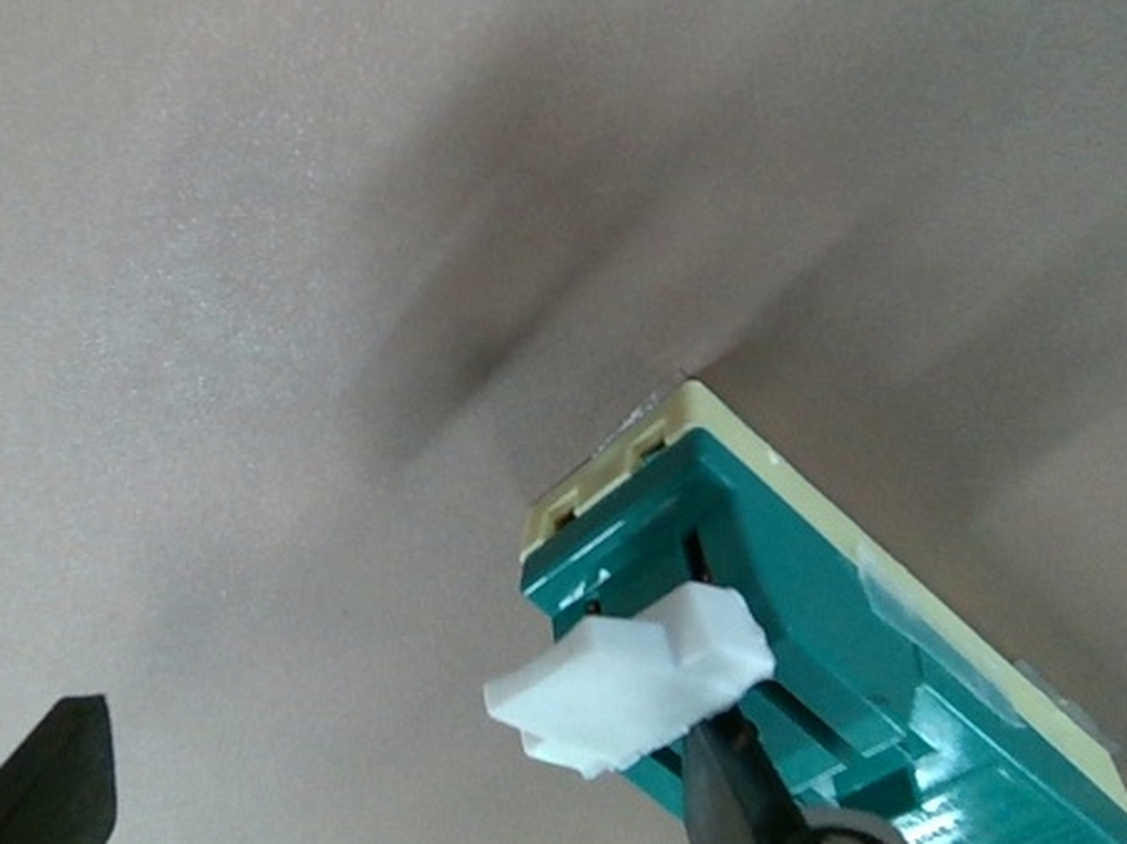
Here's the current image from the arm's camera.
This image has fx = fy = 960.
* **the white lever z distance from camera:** 5.2 inches.
